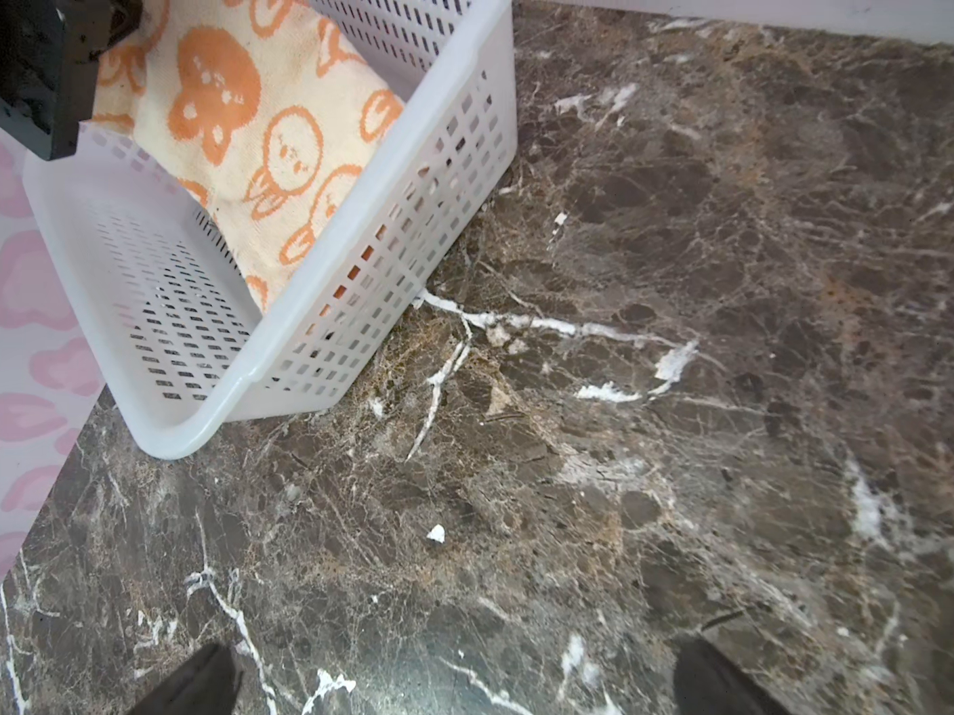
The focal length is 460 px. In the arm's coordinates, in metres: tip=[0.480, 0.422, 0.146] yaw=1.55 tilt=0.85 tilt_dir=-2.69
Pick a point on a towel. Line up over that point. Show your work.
Towel: at (240, 89)
Where the gripper would land: (581, 596)
Error right in the image ≈ -0.153 m
Error up in the image ≈ 0.260 m
Image right, in the arm's axes = (cos(yaw), sin(yaw)) = (cos(1.55), sin(1.55)) = (0.021, 1.000)
Image up, in the arm's axes = (-sin(yaw), cos(yaw)) = (-1.000, 0.021)
Move = error right * image right + error up * image up = -0.153 * (0.021, 1.000) + 0.260 * (-1.000, 0.021) = (-0.263, -0.148) m
Goal = tip + move = (0.480, 0.422) + (-0.263, -0.148) = (0.217, 0.274) m
Distance to move = sqrt((-0.263)^2 + (-0.148)^2) = 0.302 m
Lined up to begin with (within 0.02 m)? 0.302 >= 0.02, so no
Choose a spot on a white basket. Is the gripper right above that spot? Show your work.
White basket: at (200, 365)
Where the gripper would land: (581, 596)
Error right in the image ≈ -0.190 m
Error up in the image ≈ 0.115 m
Image right, in the arm's axes = (cos(yaw), sin(yaw)) = (cos(1.55), sin(1.55)) = (0.021, 1.000)
Image up, in the arm's axes = (-sin(yaw), cos(yaw)) = (-1.000, 0.021)
Move = error right * image right + error up * image up = -0.190 * (0.021, 1.000) + 0.115 * (-1.000, 0.021) = (-0.119, -0.188) m
Goal = tip + move = (0.480, 0.422) + (-0.119, -0.188) = (0.361, 0.234) m
Distance to move = sqrt((-0.119)^2 + (-0.188)^2) = 0.222 m
Lined up (within 0.02 m)? 0.222 >= 0.02, so no
